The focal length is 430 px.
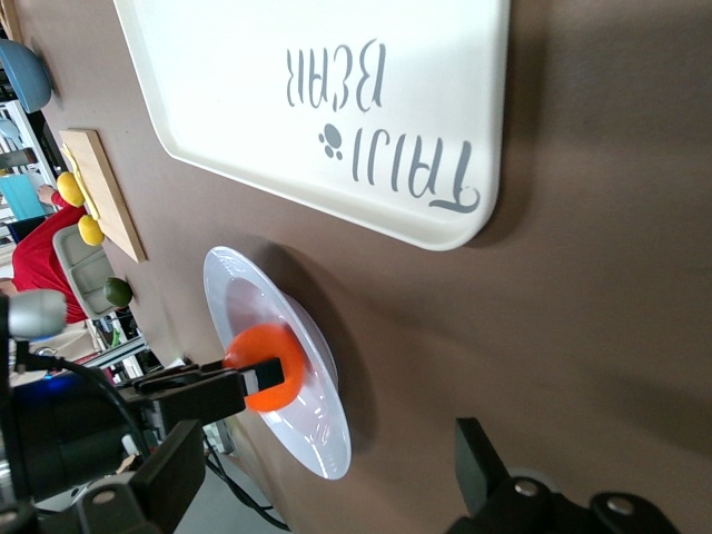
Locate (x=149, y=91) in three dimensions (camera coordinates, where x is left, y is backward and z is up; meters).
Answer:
(0.198, -0.404, 0.168)

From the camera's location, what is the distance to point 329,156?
24.1 cm

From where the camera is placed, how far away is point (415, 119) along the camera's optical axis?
7.26 inches

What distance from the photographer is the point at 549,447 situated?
203 mm

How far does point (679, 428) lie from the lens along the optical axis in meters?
0.152

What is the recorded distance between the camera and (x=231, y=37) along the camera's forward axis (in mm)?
271

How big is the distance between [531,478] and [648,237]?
0.277 feet

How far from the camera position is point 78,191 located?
3.353 ft

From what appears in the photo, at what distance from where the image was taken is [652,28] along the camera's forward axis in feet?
0.377

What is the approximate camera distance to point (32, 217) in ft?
7.548

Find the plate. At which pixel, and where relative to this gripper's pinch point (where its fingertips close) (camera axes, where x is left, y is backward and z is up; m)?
[317, 423], offset (0.025, -0.216, -0.077)

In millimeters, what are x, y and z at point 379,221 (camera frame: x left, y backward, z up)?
(-11, -220, 24)

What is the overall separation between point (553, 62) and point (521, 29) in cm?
1.6

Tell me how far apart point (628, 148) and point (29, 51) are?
1078 millimetres

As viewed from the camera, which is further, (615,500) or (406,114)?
(406,114)

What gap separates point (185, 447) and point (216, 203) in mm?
317

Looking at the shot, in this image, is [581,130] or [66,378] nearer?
[581,130]
